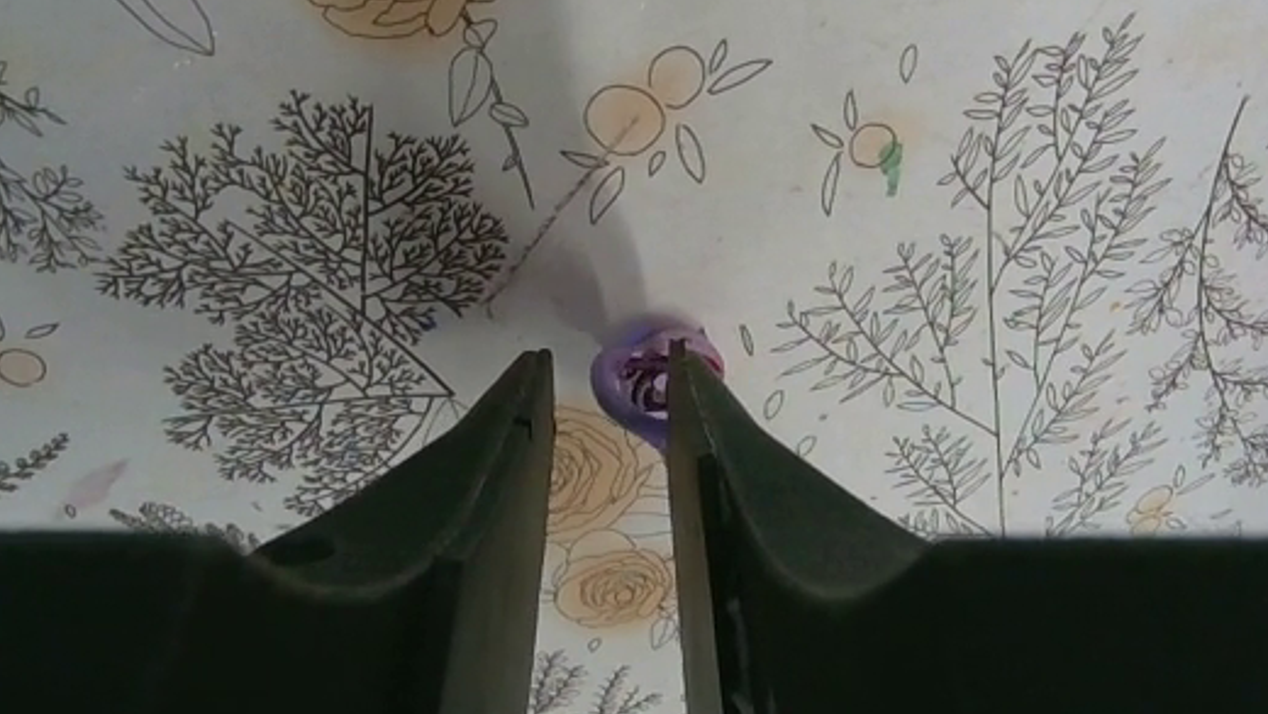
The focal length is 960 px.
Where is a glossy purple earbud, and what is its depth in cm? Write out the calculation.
Pixel: (630, 369)
Edges: (615, 421), (691, 325)
Span in the image = √((691 − 615)² + (421 − 325)²) = 122 px
Actual span ≈ 2.2 cm
Distance from the camera = focal length × actual span / span in the image = 960 × 2.2 / 122 = 17.3 cm
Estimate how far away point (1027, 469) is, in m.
0.215
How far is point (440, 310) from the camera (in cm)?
15.8
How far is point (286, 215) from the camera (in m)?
0.143
